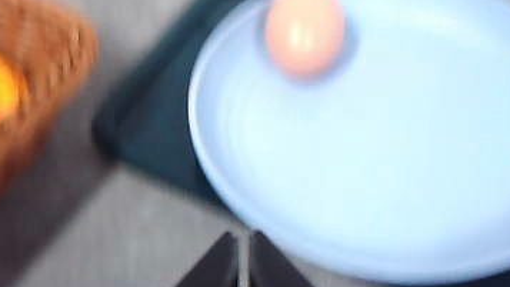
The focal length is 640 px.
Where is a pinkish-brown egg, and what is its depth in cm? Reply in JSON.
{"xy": [306, 22], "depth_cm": 34.0}
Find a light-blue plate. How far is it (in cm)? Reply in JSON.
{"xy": [446, 154], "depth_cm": 32.3}
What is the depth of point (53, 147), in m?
0.34
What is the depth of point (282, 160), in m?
0.32
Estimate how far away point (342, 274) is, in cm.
29.1
